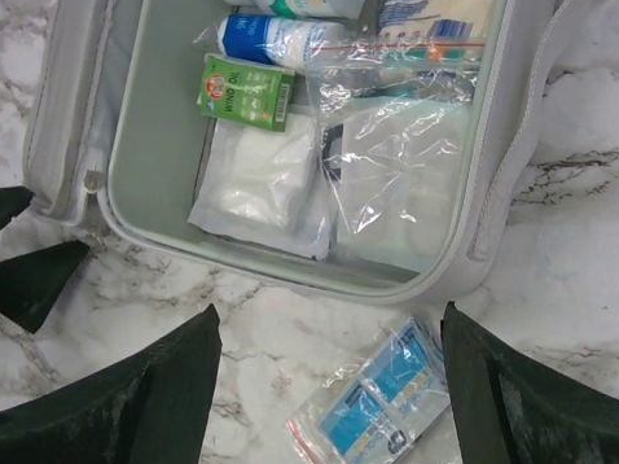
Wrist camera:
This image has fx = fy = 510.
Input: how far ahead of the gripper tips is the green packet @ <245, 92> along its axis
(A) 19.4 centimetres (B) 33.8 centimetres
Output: (A) 19.4 centimetres
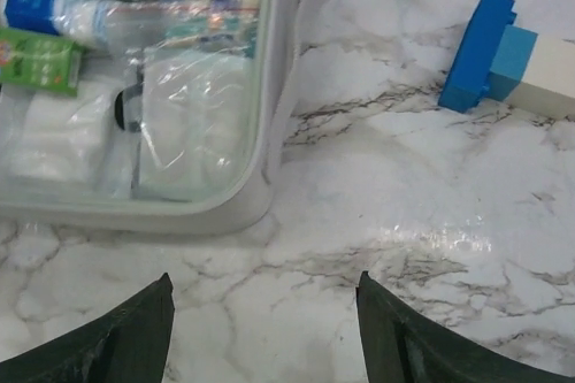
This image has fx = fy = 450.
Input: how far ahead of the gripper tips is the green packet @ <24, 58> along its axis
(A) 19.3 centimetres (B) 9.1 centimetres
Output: (A) 19.3 centimetres
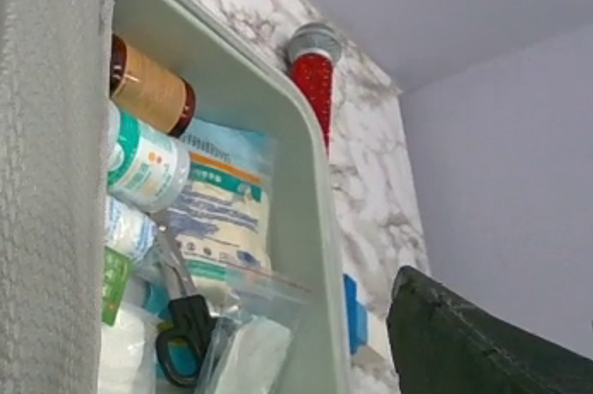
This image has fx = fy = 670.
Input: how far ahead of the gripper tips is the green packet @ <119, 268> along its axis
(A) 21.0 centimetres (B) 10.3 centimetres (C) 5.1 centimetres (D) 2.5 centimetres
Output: (B) 10.3 centimetres
